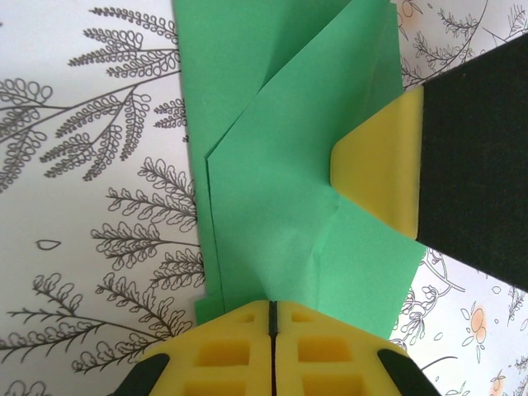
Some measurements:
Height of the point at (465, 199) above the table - 5 centimetres
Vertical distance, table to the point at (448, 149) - 5 centimetres
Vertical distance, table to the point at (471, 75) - 5 centimetres
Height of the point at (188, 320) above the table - 0 centimetres
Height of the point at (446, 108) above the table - 5 centimetres
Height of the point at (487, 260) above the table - 5 centimetres
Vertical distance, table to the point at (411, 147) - 4 centimetres
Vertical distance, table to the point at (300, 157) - 0 centimetres
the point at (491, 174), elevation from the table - 5 centimetres
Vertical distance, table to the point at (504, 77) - 6 centimetres
